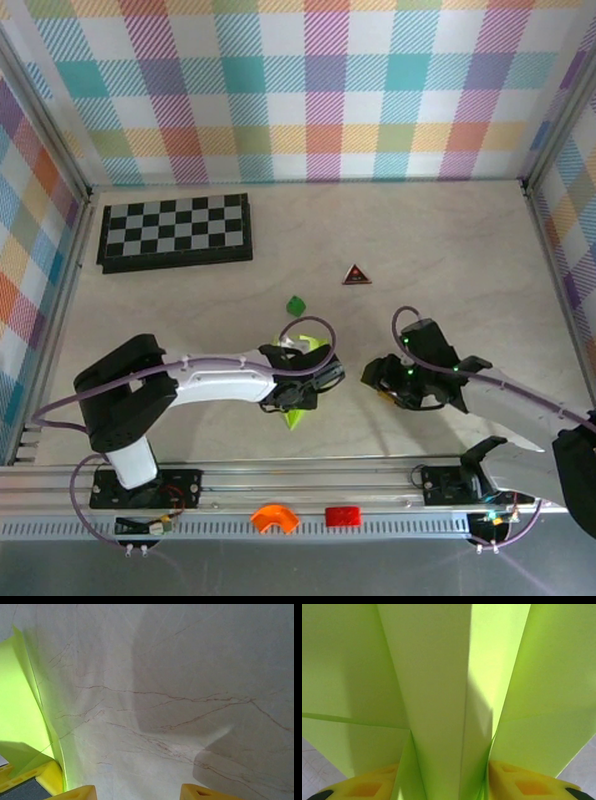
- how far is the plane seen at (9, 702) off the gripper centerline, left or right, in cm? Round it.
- I'd say 12 centimetres to the left.
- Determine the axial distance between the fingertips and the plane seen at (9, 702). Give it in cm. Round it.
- Still 9 centimetres.
